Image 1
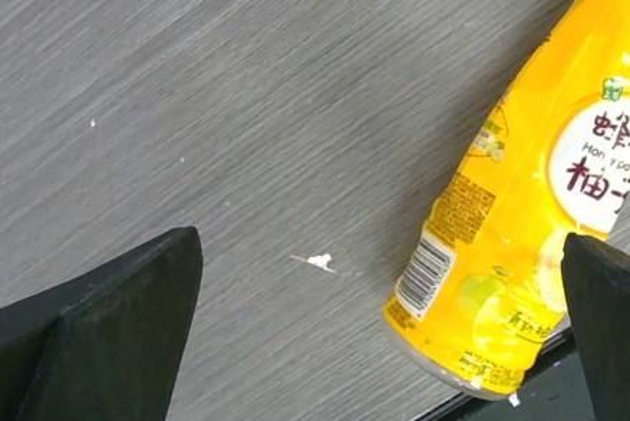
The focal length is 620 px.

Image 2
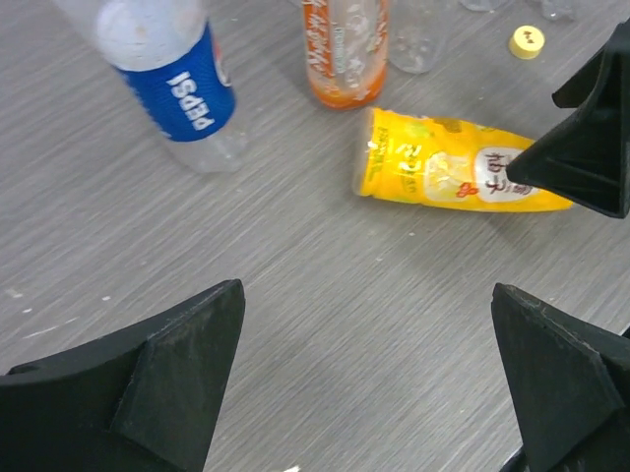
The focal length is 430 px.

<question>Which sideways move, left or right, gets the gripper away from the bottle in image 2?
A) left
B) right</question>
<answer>B</answer>
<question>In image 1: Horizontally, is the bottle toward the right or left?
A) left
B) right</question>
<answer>B</answer>
